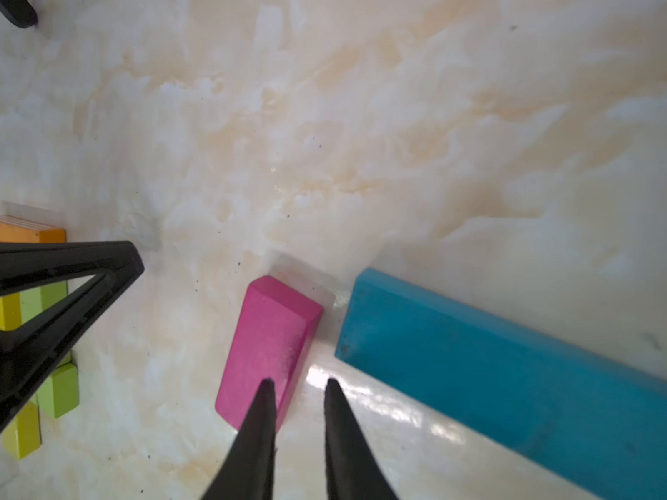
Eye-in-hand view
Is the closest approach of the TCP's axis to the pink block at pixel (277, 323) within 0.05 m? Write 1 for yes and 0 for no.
1

